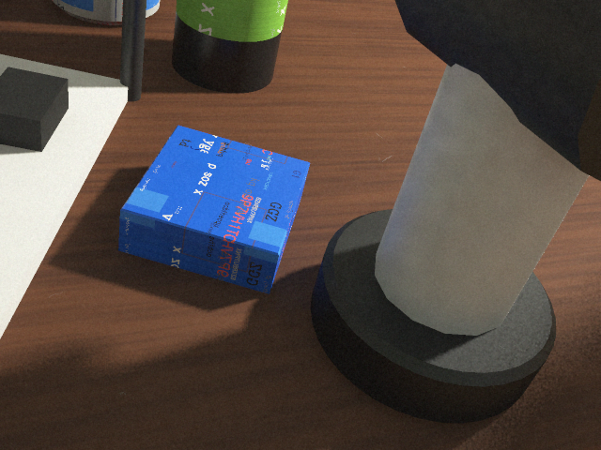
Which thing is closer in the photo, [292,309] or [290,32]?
[292,309]

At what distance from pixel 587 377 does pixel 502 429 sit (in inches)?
2.58

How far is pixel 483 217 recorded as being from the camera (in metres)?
0.257

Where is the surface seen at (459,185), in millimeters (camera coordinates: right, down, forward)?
(60, -15, 255)

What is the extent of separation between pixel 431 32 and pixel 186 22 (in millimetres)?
257

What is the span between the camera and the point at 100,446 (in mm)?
262

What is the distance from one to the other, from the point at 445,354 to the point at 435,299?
0.077 feet

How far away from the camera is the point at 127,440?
266mm

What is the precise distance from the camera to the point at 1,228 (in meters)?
0.324

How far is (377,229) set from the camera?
0.342 metres

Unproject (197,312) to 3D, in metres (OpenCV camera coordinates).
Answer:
(-0.049, 0.042, 0.323)

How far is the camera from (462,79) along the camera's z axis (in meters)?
0.243

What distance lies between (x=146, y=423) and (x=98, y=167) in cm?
17.1

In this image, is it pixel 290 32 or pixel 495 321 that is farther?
pixel 290 32

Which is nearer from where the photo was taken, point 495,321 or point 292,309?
point 495,321

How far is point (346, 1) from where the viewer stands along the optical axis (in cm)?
65.7

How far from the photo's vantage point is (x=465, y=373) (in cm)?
28.1
